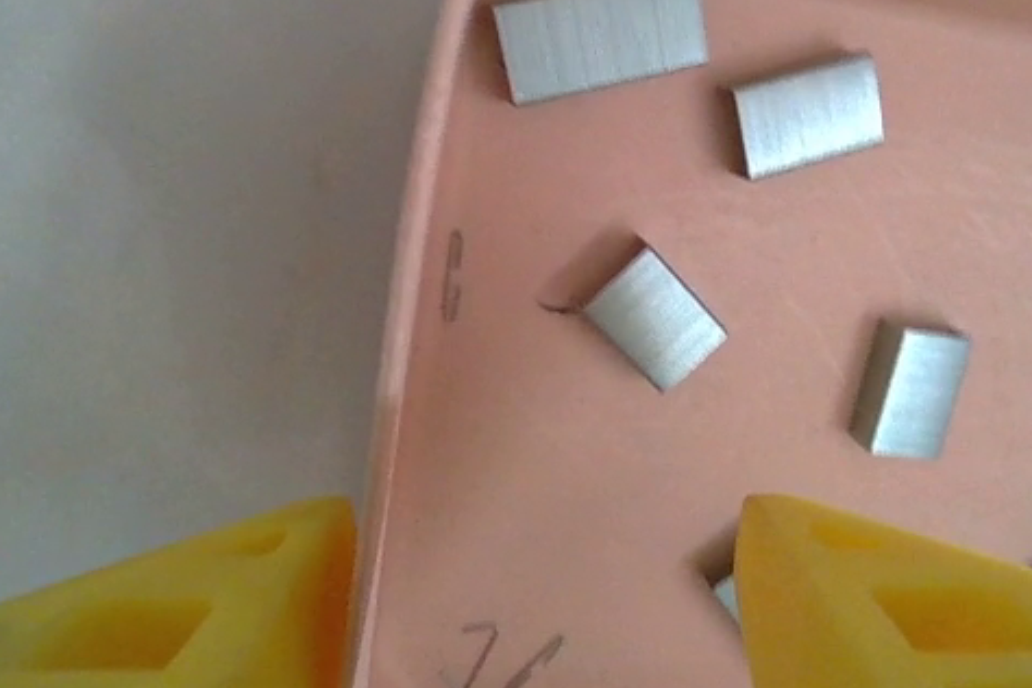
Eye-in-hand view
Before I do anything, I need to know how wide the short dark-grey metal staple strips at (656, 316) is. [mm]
Maybe 12 mm.
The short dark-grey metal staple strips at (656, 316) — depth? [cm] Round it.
The short dark-grey metal staple strips at (656, 316) sits about 12 cm away.
